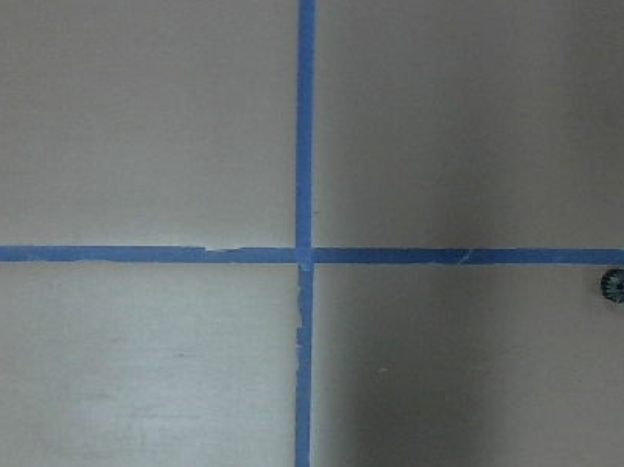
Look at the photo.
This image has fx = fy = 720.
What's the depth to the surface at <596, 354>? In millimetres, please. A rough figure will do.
459
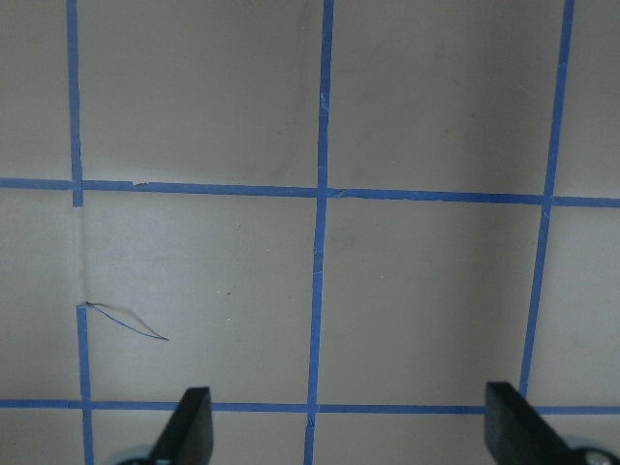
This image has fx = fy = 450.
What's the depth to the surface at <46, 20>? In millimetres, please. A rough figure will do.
425
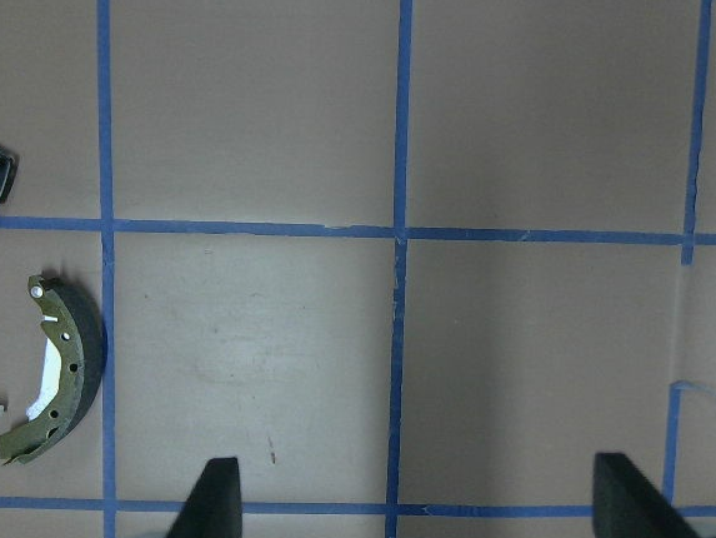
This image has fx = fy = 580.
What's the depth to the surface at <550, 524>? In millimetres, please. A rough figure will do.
507
